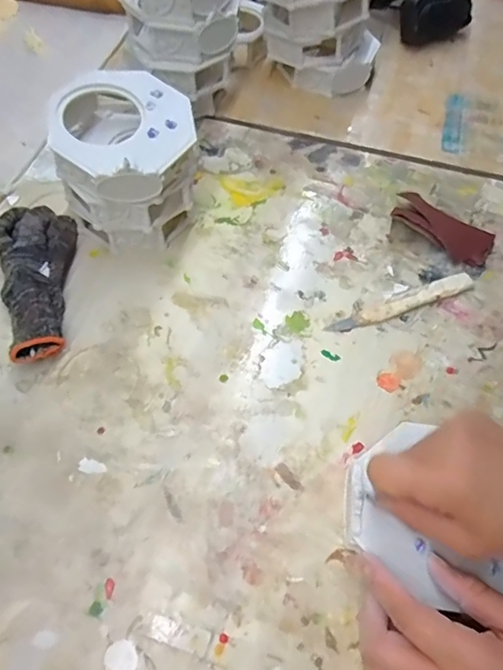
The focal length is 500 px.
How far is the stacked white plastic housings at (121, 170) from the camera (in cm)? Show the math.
Endpoints: (118, 70), (118, 249)
True span ≈ 16.3 cm
Span in pixels = 249 - 70 = 179 px
Depth = focal length × true span / span in pixels = 500 × 16.3 / 179 = 45.5 cm
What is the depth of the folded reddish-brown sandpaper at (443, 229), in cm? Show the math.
Endpoints: (395, 206), (488, 256)
True span ≈ 10.3 cm
Span in pixels = √((488 - 395)² + (256 - 206)²) = 106 px
Depth = focal length × true span / span in pixels = 500 × 10.3 / 106 = 48.6 cm
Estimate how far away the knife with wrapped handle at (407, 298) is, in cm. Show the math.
Endpoints: (326, 331), (470, 278)
True span ≈ 13.9 cm
Span in pixels = √((470 - 326)² + (331 - 278)²) = 153 px
Depth = focal length × true span / span in pixels = 500 × 13.9 / 153 = 45.4 cm
